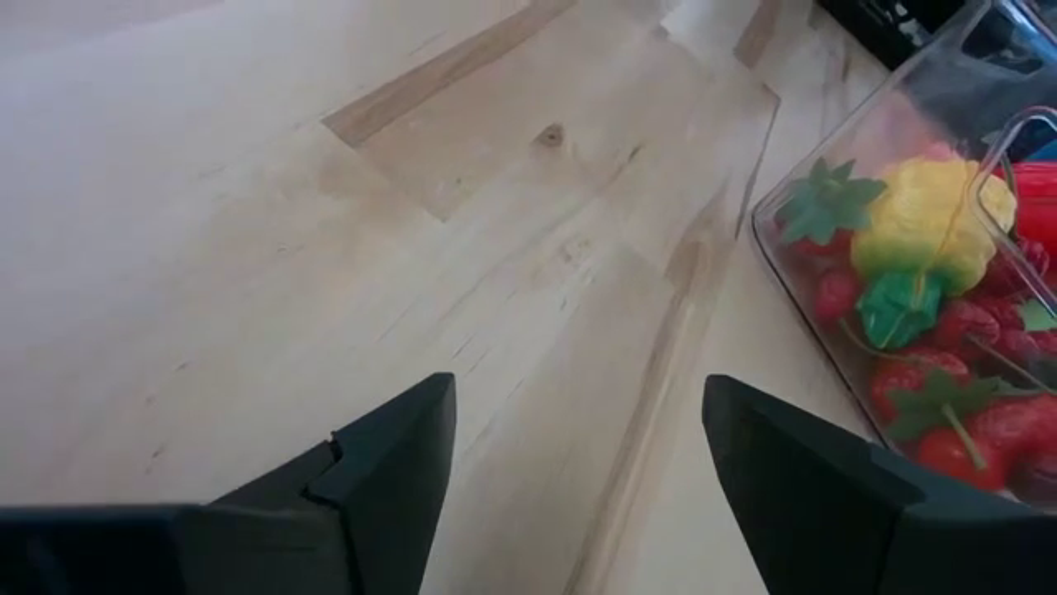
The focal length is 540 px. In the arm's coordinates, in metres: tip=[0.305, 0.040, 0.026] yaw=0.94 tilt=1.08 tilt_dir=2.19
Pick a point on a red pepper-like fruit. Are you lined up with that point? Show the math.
Red pepper-like fruit: pixel (900, 372)
Spot straight below the gripper: (517, 442)
Gap right in the picture ≈ 0.147 m
Gap up in the picture ≈ 0.047 m
Picture right, in the arm's axes = (cos(yaw), sin(yaw)) = (cos(0.94), sin(0.94)) = (0.590, 0.808)
Picture up, in the arm's axes = (-sin(yaw), cos(yaw)) = (-0.808, 0.590)
Move = gap right * picture right + gap up * picture up = 0.147 * (0.590, 0.808) + 0.047 * (-0.808, 0.590) = (0.049, 0.147) m
Goal = tip + move = (0.305, 0.040) + (0.049, 0.147) = (0.354, 0.187) m
Distance to move = sqrt(0.049^2 + 0.147^2) = 0.155 m
Lined up (within 0.02 m)? 0.155 >= 0.02, so no
